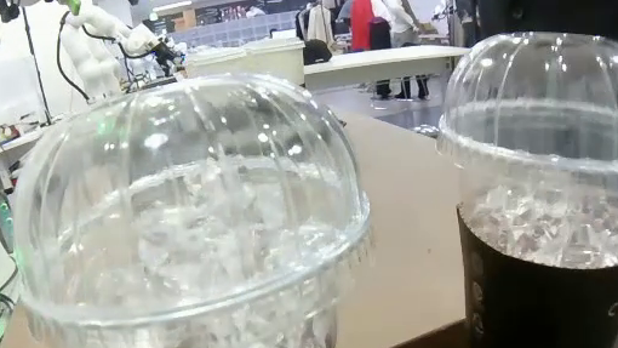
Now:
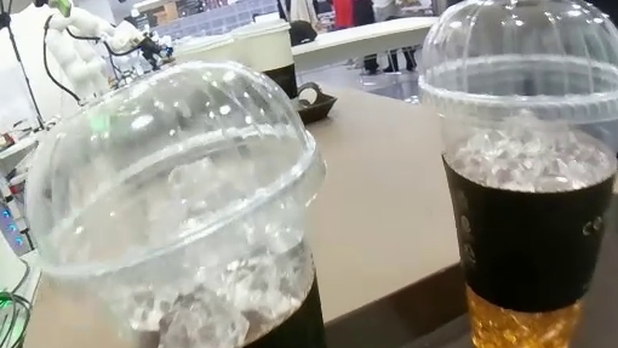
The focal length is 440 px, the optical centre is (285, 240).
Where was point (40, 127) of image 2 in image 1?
[47, 122]
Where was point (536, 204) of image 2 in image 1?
[560, 279]
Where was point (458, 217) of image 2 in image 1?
[469, 281]
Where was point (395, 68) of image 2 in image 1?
[407, 95]
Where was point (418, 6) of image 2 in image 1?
[435, 35]
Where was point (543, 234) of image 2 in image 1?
[564, 313]
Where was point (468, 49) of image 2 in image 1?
[503, 90]
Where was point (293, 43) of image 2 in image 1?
[307, 61]
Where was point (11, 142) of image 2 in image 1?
[16, 134]
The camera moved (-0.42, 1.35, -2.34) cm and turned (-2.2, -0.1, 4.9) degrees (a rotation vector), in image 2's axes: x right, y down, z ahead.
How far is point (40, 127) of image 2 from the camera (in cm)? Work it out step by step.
Match in image 1: (47, 122)
Lens distortion: too large to triangulate
Estimated depth ≈ 233.3 cm
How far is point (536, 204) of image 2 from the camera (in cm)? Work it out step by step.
Match in image 1: (560, 279)
Lens distortion: too large to triangulate
Estimated depth ≈ 14.0 cm
